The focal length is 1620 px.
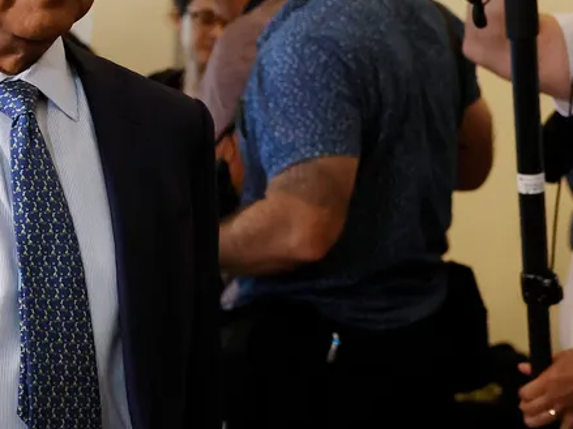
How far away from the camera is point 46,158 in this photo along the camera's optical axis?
6.22 ft

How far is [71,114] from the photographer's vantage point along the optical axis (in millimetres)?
1967

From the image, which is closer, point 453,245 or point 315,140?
point 315,140

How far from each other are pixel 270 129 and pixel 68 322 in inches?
39.6

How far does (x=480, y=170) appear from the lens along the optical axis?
11.4ft

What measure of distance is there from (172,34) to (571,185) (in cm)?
162

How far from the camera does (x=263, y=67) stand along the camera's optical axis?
2.85 m

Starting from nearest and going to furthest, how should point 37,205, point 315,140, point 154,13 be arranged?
point 37,205 < point 315,140 < point 154,13

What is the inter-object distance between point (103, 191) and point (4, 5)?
255 mm

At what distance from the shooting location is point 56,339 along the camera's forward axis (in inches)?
72.5

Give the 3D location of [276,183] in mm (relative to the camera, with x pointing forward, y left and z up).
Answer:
(2740, 18, 53)

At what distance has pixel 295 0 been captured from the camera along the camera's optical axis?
9.67 ft

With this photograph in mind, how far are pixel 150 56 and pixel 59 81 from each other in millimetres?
2859

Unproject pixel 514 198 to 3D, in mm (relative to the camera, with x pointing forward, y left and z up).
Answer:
(5439, -756, 52)

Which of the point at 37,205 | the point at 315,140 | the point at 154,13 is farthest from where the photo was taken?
the point at 154,13

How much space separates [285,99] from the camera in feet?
9.08

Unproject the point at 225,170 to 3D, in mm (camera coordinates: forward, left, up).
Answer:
(3404, 129, 93)

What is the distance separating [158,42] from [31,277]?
9.89ft

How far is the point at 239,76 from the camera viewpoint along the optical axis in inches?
134

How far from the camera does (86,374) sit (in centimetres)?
186

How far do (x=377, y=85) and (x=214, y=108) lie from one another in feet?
2.29

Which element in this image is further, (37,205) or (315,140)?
(315,140)
